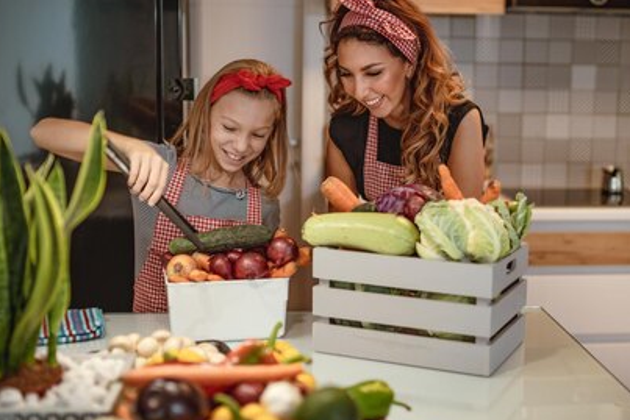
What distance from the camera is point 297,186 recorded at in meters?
3.79

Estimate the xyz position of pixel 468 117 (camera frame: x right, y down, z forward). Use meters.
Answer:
(0.37, -0.22, 2.41)

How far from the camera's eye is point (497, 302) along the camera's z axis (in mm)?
1633

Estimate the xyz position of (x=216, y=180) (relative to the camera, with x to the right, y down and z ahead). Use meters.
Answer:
(-0.22, -0.07, 2.30)

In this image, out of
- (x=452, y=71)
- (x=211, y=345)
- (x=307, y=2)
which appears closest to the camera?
(x=211, y=345)

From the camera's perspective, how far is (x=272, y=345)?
4.52 feet

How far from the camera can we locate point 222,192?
7.54ft

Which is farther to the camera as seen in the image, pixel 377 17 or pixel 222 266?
pixel 377 17

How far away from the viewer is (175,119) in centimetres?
321

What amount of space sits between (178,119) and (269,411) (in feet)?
7.19

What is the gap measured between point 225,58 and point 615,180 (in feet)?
5.11

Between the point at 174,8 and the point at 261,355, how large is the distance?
6.66ft

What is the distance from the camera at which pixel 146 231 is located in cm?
228

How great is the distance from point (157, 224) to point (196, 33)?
5.48ft

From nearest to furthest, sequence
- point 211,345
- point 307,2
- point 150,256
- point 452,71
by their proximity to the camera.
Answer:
point 211,345
point 150,256
point 452,71
point 307,2

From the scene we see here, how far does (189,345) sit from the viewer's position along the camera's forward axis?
155 centimetres

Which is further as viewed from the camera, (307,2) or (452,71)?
(307,2)

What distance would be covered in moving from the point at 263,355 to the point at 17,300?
0.31m

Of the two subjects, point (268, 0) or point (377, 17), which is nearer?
point (377, 17)

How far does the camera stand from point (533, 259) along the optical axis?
11.4 feet

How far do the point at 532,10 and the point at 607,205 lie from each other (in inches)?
29.5

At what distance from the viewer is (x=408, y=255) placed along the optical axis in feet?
5.41

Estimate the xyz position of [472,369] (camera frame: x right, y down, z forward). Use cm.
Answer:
(26, 26, 163)
